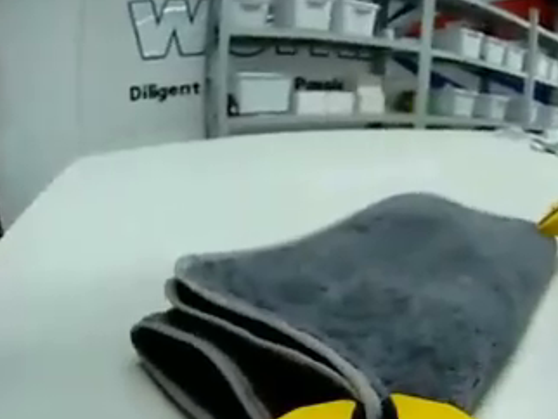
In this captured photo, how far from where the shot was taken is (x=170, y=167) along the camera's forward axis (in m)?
0.75

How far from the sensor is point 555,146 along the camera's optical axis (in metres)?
1.00

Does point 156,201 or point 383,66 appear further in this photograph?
point 383,66

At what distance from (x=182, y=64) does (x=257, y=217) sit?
2.46 meters

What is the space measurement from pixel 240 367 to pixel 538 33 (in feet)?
14.24

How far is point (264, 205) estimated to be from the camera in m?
0.49

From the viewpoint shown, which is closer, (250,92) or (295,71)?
(250,92)

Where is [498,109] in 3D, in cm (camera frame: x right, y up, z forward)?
(212.9, 105.4, 311.6)

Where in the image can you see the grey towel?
(378, 288)

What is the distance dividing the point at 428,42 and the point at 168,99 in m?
1.98

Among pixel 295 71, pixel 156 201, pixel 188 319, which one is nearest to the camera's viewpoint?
pixel 188 319

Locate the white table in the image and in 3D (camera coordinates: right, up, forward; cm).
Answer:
(66, 341), at (-16.1, -8.9, 22.4)

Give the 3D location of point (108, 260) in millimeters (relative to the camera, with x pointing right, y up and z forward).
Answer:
(-177, -47, 345)

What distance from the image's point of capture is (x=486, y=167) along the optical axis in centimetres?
72.3

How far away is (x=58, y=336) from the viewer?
229mm

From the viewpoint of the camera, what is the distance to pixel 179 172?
69.8cm

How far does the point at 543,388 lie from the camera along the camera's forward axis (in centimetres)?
15.2

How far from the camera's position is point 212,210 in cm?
47.4

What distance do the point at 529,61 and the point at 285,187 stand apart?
3714mm
